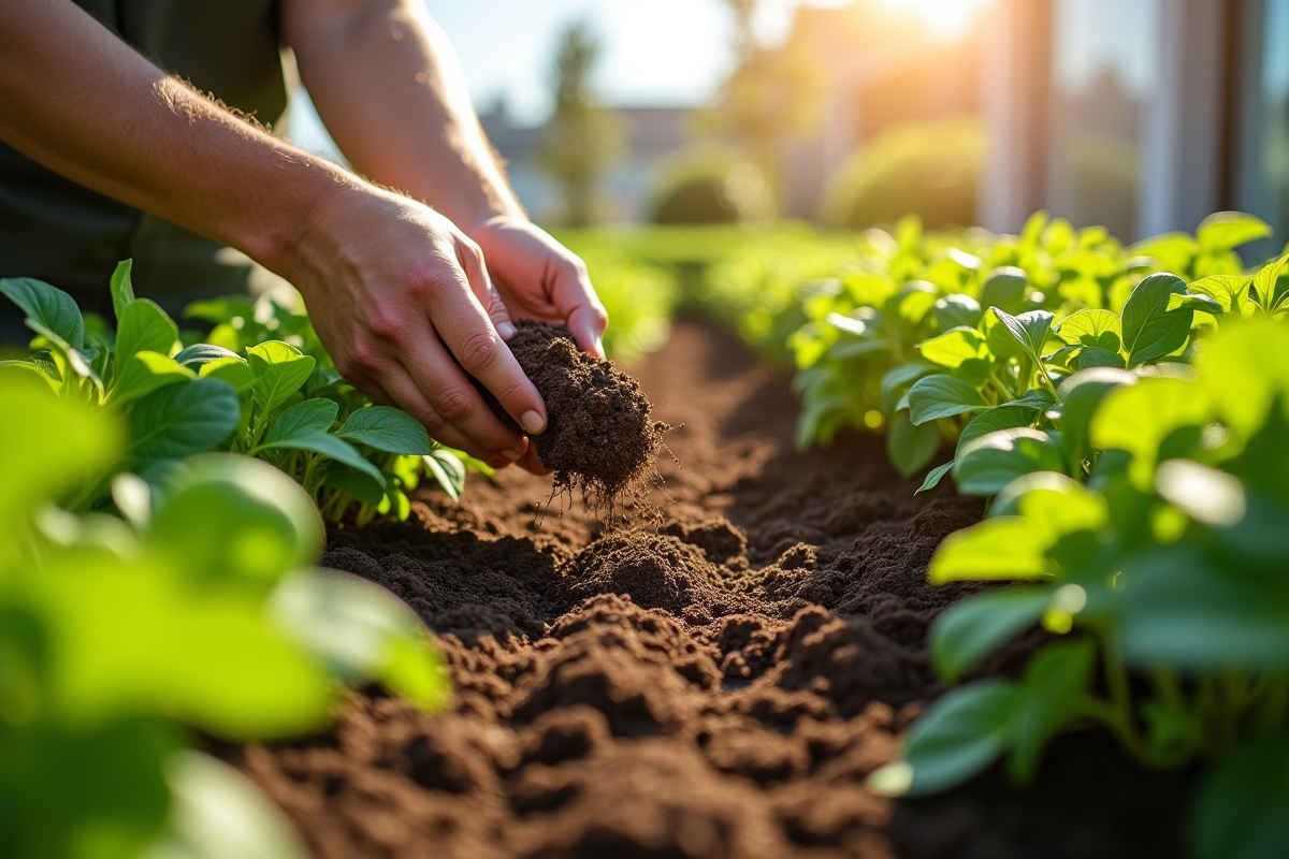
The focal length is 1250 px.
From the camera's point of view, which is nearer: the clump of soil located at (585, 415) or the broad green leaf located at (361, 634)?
Measured from the camera, the closer of the clump of soil located at (585, 415) and the broad green leaf located at (361, 634) is the broad green leaf.
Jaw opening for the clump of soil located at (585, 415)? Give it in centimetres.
The true width of the clump of soil located at (585, 415) is 6.1 centimetres.
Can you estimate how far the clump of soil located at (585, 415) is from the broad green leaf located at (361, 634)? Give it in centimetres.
The actual distance between the broad green leaf located at (361, 634) and the clump of soil located at (585, 415) is close to 29.0 centimetres.
